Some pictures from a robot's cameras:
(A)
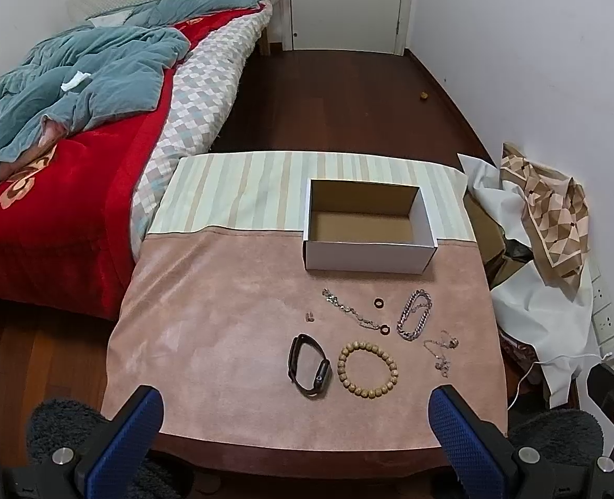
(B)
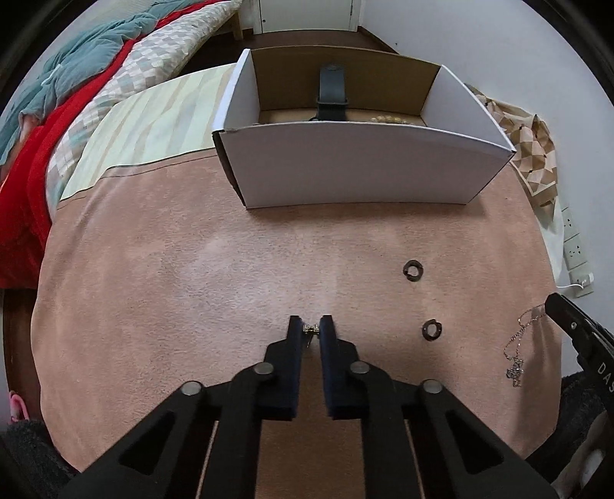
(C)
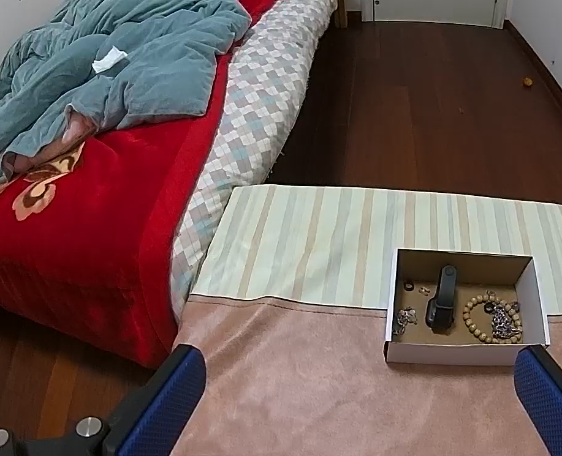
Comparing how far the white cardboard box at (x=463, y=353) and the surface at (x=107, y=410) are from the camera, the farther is the surface at (x=107, y=410).
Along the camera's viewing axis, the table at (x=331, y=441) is 35.4 cm out.
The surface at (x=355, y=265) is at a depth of 48.6 cm.
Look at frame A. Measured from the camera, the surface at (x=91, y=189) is 48.6 cm away.
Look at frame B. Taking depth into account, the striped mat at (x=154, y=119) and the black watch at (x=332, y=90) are 21.1 cm apart.
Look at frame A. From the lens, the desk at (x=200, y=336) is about 39.1 cm away.
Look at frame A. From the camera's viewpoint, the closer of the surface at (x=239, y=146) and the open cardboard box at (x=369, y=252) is the open cardboard box at (x=369, y=252).
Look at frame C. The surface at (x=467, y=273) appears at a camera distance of 41.5 cm.
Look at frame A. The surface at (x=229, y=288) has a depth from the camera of 43.3 cm.
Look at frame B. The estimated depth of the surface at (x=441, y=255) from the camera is 14.2 cm.
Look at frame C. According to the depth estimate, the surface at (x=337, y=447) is 34.8 cm from the camera.
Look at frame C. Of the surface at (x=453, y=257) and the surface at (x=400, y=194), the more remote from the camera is the surface at (x=400, y=194).
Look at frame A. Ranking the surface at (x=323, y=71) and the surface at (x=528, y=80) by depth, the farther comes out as the surface at (x=323, y=71).
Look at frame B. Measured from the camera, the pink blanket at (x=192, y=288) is 13.1 cm away.
